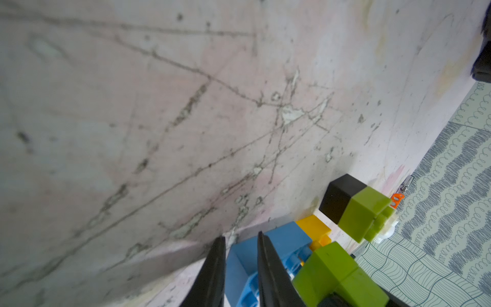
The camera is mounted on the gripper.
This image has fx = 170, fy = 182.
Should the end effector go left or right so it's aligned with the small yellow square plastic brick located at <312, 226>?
right
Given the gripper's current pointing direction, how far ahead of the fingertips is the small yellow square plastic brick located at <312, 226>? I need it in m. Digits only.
0.04
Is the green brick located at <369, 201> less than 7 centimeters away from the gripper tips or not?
nope
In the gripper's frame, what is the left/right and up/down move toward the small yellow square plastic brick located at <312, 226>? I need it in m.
right: 0.06; down: 0.03
